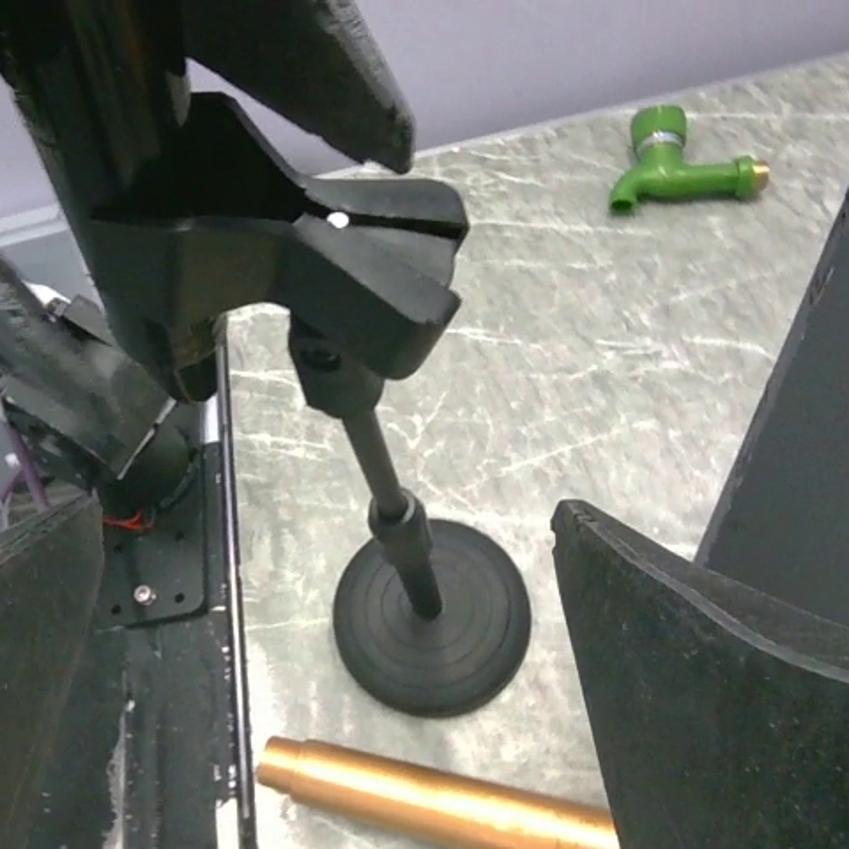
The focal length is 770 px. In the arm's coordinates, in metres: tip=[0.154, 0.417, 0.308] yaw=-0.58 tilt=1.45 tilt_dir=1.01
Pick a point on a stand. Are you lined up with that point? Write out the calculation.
Stand: pixel (430, 596)
Where the gripper would land if it went straight down: (444, 764)
Error right in the image: about 0.001 m
Error up in the image: about 0.071 m
Image right, in the arm's axes = (cos(yaw), sin(yaw)) = (cos(-0.58), sin(-0.58)) = (0.836, -0.548)
Image up, in the arm's axes = (-sin(yaw), cos(yaw)) = (0.548, 0.836)
Move = error right * image right + error up * image up = 0.001 * (0.836, -0.548) + 0.071 * (0.548, 0.836) = (0.040, 0.059) m
Target = tip + move = (0.154, 0.417) + (0.040, 0.059) = (0.194, 0.476) m
Distance to move = sqrt(0.040^2 + 0.059^2) = 0.071 m
Lined up (within 0.02 m)? 0.071 >= 0.02, so no
